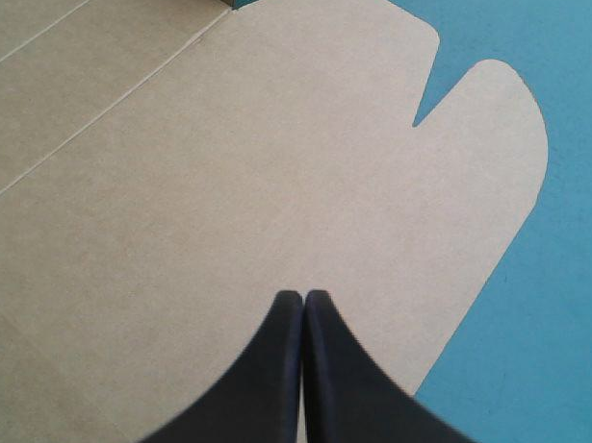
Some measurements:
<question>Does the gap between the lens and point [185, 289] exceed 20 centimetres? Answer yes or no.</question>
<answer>yes</answer>
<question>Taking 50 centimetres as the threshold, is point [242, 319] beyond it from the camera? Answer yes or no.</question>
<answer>no</answer>
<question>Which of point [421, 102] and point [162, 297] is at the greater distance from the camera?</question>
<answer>point [421, 102]</answer>
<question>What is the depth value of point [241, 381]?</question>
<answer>around 8 centimetres</answer>
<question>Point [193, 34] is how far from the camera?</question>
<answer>around 38 centimetres</answer>
